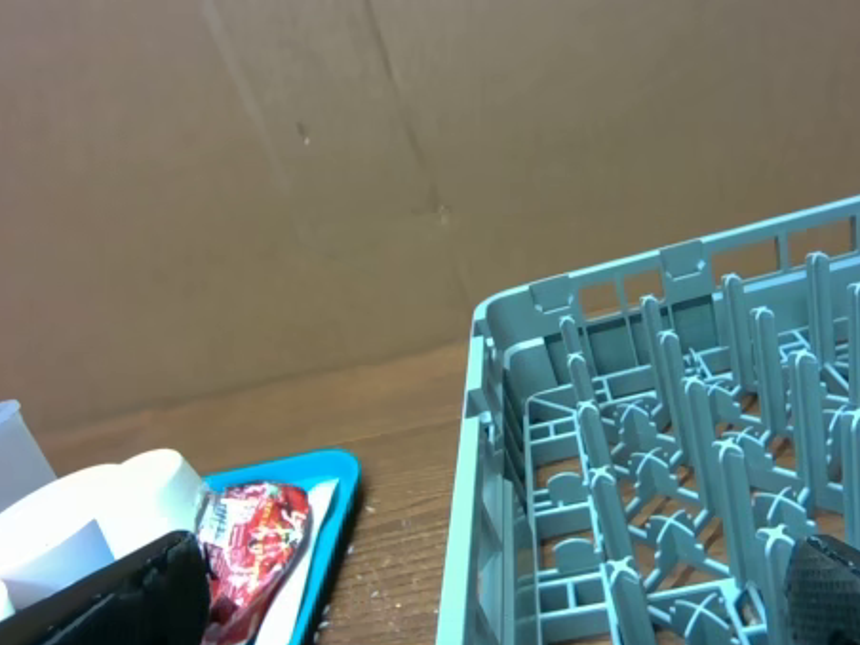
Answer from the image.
What is the projected distance from the fingertips to the wrapper at [246, 533] along the approach direction (m)? Answer in JSON.

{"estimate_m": 0.227}

How far across, left or right, is the wrapper at [246, 533] from the jaws (m)? Answer in JSON. Use signs: + is right.

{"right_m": -0.158}

